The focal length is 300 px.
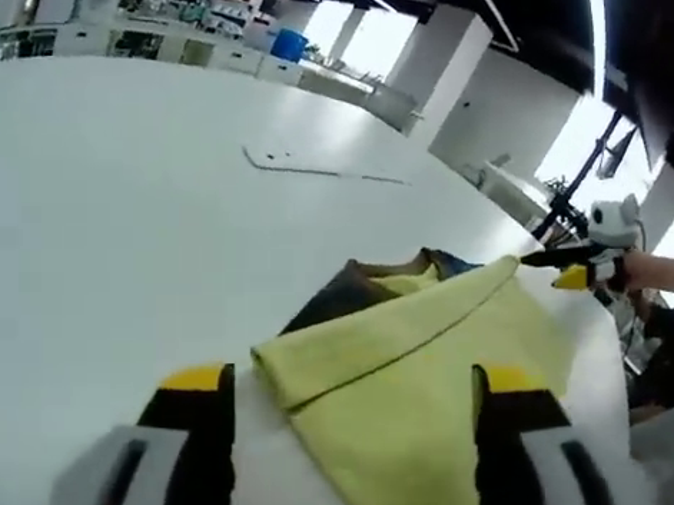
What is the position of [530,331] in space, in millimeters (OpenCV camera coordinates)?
(226, 96, 295)

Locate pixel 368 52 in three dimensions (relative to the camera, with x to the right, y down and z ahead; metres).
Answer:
(0.604, -4.098, 5.182)

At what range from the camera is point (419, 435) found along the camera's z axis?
0.14m

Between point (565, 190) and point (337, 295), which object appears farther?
point (565, 190)

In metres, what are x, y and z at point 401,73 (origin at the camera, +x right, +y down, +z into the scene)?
(1.003, -2.845, 4.124)

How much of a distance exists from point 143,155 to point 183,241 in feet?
0.45

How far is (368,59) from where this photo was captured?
17.062 feet

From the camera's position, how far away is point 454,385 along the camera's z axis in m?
0.19

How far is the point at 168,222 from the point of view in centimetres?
20.3

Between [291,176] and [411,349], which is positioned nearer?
[411,349]

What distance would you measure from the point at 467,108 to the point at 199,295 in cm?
566.2

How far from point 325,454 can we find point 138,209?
21.1cm

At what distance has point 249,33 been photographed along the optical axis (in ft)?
7.34

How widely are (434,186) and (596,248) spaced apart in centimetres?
36.2

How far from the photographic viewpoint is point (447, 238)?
410mm

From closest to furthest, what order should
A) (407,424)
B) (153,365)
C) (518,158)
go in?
(153,365), (407,424), (518,158)

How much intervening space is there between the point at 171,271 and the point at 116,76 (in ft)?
1.72

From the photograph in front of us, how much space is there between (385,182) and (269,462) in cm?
44.1

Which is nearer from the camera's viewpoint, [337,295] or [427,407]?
[427,407]

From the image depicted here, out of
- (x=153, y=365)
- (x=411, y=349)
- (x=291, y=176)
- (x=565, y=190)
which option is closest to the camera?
(x=153, y=365)

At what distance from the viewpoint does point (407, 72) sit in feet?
13.29

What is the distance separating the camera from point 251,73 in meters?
1.93

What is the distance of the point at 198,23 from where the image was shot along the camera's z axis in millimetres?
3803
